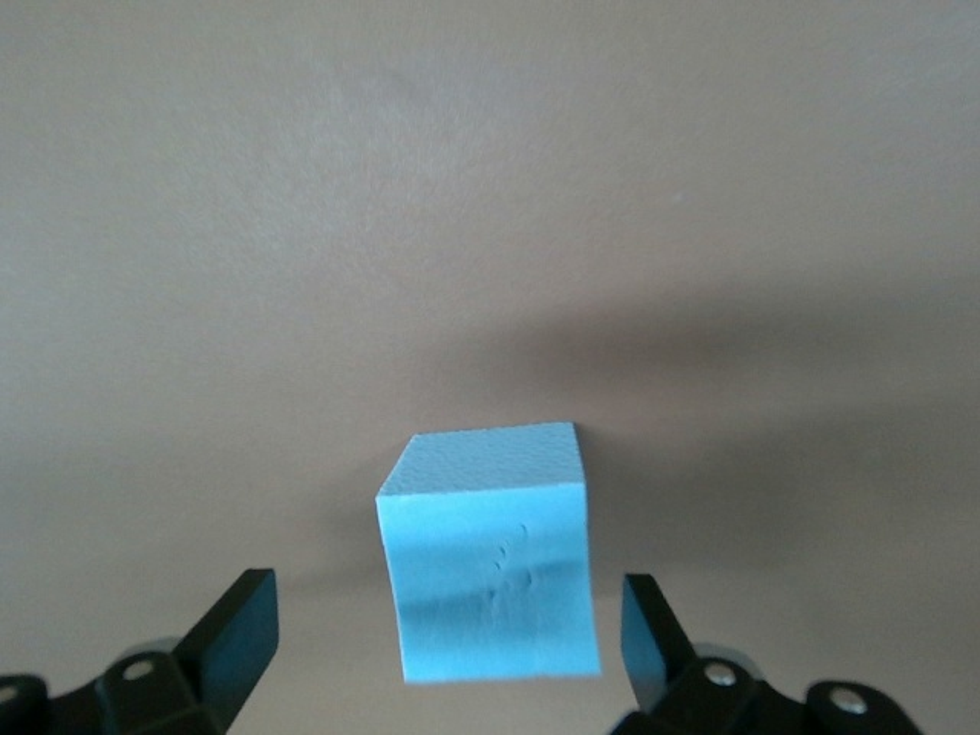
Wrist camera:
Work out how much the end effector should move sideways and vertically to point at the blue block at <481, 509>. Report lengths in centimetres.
right: 0.8, up: 2.5
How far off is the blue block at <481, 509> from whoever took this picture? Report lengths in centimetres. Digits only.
15.3
